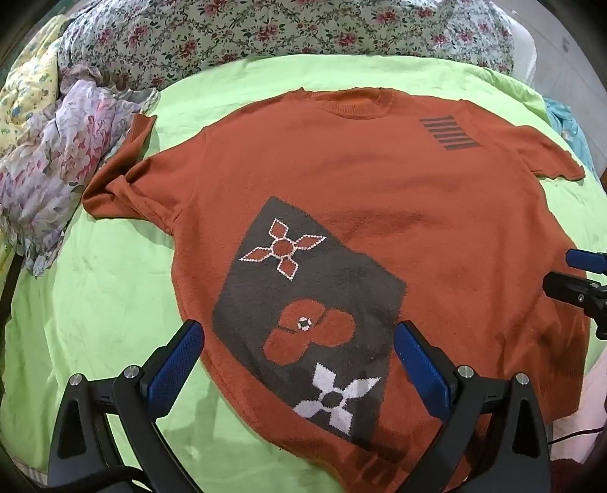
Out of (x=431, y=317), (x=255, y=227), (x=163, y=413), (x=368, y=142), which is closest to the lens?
(x=163, y=413)

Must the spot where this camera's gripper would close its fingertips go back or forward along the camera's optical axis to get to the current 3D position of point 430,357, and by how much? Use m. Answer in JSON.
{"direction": "back", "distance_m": 0.055}

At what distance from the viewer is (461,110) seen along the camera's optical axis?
0.961 ft

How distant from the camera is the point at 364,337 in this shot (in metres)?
0.17

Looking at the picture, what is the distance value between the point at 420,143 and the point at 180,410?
40.5cm

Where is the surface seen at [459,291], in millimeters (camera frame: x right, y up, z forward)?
(143, -35, 173)

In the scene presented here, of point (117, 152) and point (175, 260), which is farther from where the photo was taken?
point (117, 152)

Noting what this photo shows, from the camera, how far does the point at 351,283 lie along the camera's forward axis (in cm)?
18.8

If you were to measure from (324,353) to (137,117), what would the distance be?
0.49 meters

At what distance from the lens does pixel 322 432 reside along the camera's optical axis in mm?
125

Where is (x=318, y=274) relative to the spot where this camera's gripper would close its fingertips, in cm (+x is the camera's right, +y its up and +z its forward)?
(1.5, 1.7, 6.4)

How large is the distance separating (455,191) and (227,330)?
0.929 ft

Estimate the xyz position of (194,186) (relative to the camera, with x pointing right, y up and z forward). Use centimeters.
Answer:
(-12.9, 8.0, 25.4)

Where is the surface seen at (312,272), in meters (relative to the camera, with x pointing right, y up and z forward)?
(0.009, -0.017, 0.195)

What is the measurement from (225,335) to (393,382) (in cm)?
13.7

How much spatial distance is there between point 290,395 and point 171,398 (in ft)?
0.34

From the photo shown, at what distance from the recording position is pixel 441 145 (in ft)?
0.85

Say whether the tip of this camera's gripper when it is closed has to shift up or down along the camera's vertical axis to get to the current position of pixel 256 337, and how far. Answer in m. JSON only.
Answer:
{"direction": "down", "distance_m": 0.032}

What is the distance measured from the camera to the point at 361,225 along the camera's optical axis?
0.21m

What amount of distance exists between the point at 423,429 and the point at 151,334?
248 mm

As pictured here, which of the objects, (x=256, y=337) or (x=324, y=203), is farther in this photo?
(x=324, y=203)

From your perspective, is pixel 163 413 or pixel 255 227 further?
pixel 255 227

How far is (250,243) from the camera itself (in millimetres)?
212

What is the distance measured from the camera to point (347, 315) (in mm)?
175

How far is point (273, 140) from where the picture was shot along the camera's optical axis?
0.28 metres

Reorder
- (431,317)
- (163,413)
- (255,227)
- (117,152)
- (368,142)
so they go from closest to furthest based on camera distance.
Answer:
(163,413) → (431,317) → (255,227) → (368,142) → (117,152)

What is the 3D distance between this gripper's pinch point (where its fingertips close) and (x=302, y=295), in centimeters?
5.7
